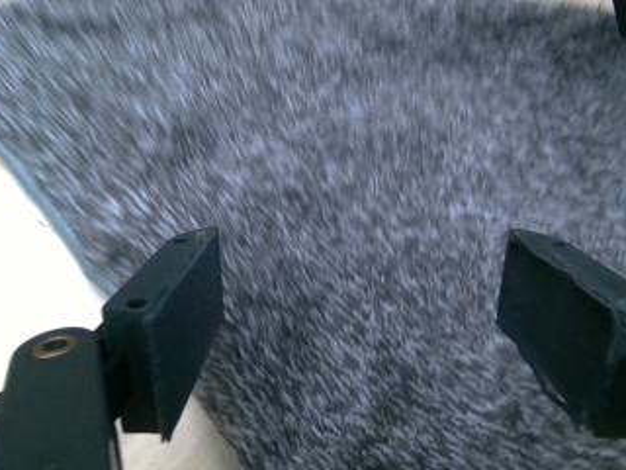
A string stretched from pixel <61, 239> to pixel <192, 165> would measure 4.7 cm.
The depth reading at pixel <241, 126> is 16.1 cm.
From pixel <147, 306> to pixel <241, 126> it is 10.6 cm.
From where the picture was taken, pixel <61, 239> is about 13.4 cm away.
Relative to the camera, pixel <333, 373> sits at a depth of 11.6 cm.
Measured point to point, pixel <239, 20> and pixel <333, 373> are 16.0 cm apart.
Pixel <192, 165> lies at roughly 15.0 cm from the camera.
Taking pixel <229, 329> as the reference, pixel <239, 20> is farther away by 8.6 cm.
